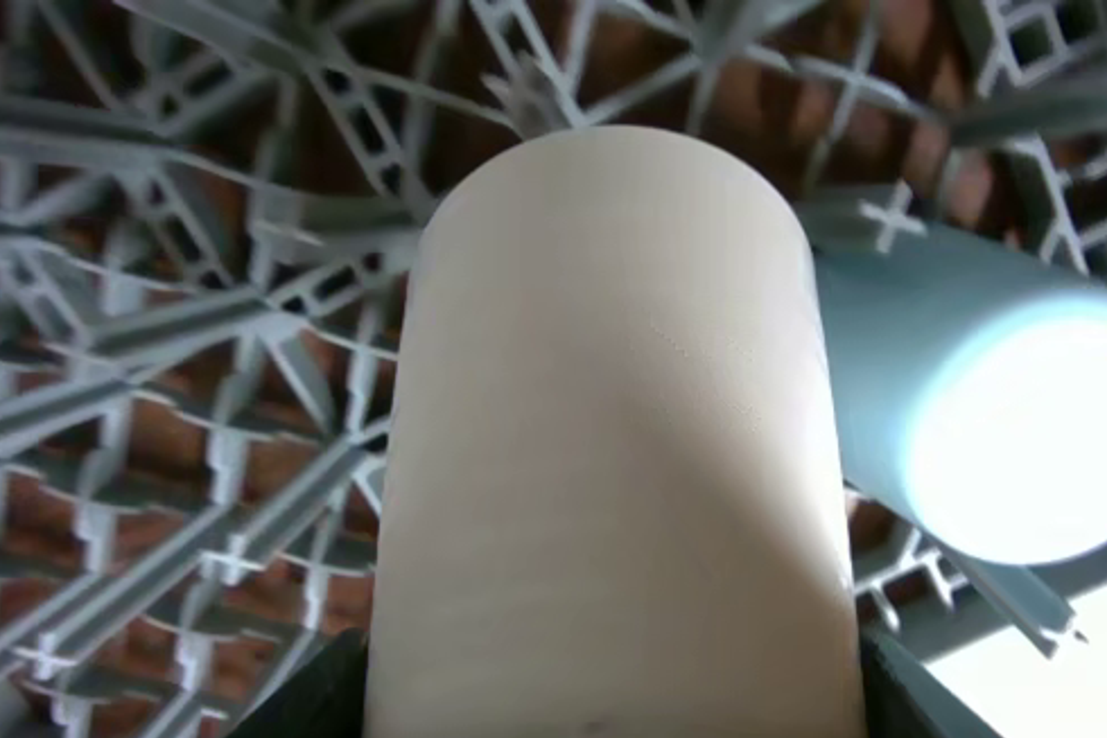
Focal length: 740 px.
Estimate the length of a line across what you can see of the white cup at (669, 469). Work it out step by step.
True span: about 5.7 cm
Opposite edges: (389, 469), (839, 469)
Apparent span = 839 - 389 = 450 px
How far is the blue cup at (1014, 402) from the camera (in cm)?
14.9
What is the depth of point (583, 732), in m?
0.066
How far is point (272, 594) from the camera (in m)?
0.269
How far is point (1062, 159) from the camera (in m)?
0.218
